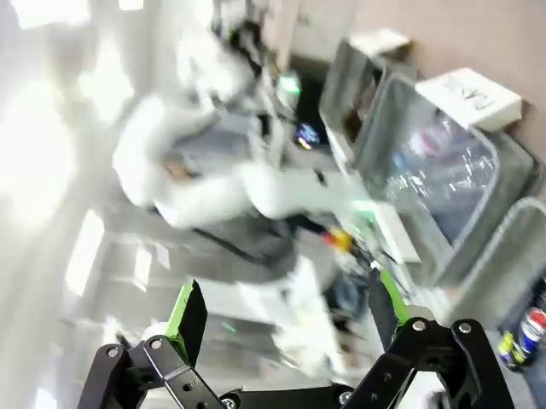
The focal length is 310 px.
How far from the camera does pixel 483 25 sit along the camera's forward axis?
1.102 feet

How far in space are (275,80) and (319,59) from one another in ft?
2.902

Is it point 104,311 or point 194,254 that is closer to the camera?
point 104,311

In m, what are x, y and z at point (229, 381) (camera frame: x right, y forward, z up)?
(-0.384, 2.411, -1.489)

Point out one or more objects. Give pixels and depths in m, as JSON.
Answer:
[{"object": "black can", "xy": [509, 351], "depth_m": 0.266}]

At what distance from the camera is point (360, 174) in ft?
1.870

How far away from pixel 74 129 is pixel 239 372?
8.748ft

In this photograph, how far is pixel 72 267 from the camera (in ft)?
7.981

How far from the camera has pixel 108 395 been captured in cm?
7.4

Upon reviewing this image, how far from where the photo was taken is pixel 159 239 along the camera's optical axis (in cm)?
328.5

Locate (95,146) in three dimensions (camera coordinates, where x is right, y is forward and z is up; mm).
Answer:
(-1862, 2834, 669)

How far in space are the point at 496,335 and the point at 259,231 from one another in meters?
2.856

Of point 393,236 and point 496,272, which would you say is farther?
point 393,236

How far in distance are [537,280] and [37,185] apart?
2.642 m

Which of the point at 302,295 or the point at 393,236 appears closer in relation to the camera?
the point at 393,236

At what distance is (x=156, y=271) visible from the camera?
2.949 m

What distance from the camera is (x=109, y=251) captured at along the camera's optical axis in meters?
2.950

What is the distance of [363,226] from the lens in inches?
34.79
